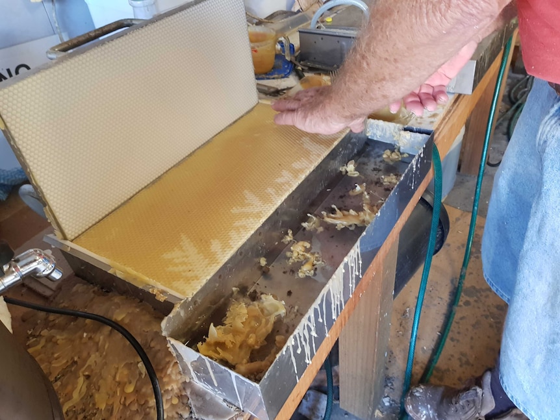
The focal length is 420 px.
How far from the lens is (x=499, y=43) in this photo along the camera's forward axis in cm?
122

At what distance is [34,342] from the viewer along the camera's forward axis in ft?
1.87

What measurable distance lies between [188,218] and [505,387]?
0.72 meters

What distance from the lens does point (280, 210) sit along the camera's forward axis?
676 mm

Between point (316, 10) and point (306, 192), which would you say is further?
point (316, 10)

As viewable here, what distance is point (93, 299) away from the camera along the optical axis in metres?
0.61

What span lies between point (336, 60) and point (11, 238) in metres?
0.99

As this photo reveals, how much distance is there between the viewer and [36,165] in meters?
0.54

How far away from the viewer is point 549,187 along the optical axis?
657 millimetres

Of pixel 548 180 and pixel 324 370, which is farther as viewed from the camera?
pixel 324 370

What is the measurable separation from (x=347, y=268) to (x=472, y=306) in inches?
41.9

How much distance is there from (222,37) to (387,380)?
43.0 inches

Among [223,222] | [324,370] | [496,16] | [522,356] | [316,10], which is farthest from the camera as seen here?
[316,10]

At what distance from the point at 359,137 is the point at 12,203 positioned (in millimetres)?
965

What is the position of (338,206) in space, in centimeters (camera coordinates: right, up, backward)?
(11, 1, -77)

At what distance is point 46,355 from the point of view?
1.81ft

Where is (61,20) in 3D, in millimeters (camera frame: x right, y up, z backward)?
(-659, 572, -1259)

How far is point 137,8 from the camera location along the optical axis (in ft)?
3.54

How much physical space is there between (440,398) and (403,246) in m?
0.44

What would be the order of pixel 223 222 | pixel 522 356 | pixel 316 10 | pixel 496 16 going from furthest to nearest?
1. pixel 316 10
2. pixel 522 356
3. pixel 223 222
4. pixel 496 16

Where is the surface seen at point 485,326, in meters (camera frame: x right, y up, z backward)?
(0.68, -0.39, -1.39)

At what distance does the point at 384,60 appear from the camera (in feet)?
1.79

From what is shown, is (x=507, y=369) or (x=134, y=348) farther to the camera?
(x=507, y=369)
